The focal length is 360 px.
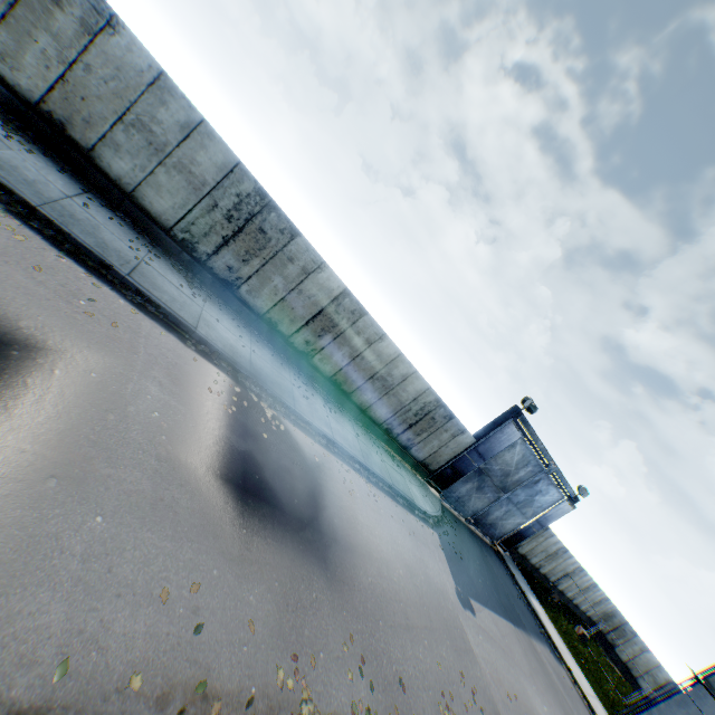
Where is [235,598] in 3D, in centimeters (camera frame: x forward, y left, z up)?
(517, 177, -348)

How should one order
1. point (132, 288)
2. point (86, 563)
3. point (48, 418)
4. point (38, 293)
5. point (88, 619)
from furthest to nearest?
point (132, 288) > point (38, 293) > point (48, 418) > point (86, 563) > point (88, 619)

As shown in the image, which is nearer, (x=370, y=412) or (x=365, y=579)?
(x=365, y=579)

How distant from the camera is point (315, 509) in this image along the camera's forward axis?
336 inches

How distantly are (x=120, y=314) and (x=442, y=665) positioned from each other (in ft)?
35.8

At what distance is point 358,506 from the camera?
34.7ft

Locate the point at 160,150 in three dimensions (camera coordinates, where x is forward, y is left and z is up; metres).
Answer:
(9.38, 5.18, 5.44)

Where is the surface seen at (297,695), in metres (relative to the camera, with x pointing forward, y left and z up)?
(4.98, 0.83, -4.71)

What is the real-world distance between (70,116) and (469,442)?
18.9 metres

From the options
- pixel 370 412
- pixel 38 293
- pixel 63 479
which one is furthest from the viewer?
pixel 370 412

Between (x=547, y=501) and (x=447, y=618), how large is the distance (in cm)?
1566

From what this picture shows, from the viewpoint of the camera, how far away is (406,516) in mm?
13461

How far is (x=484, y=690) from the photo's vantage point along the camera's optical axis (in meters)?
9.55

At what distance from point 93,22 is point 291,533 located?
11.9m

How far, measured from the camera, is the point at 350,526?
9383mm

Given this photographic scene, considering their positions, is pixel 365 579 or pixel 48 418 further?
pixel 365 579

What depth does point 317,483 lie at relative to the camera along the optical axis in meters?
9.48

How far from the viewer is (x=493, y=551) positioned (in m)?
22.7

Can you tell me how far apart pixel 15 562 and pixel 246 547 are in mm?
3145

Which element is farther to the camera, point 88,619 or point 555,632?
point 555,632

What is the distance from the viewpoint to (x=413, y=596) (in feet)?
32.1

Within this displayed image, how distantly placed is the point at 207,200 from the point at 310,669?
11.0 metres

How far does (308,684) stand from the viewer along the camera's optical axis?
524 cm
